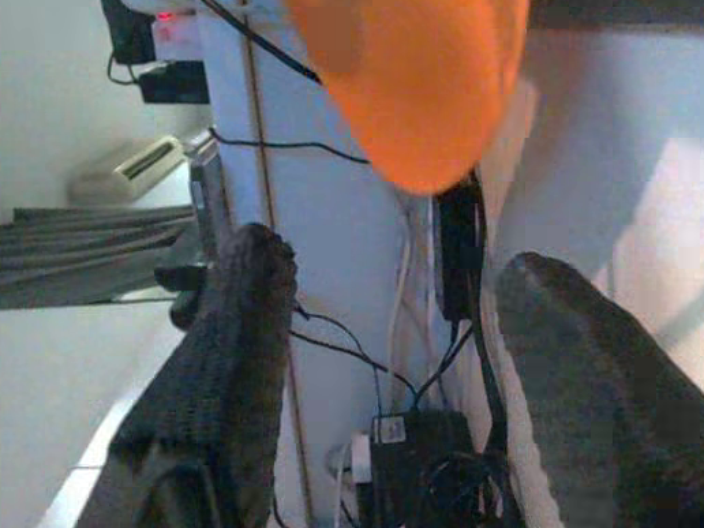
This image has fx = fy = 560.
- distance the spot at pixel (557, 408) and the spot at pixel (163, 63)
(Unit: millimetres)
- My estimate is 562 mm.
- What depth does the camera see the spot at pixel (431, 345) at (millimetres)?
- Approximately 605 mm.
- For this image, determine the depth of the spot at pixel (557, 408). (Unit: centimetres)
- Looks like 8.2 cm.
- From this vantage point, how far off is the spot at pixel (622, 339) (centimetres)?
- Roughly 7.3 cm from the viewpoint.
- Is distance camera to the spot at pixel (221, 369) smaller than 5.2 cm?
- Nope.
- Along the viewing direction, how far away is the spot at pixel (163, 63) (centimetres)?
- Roughly 54.5 cm from the viewpoint.
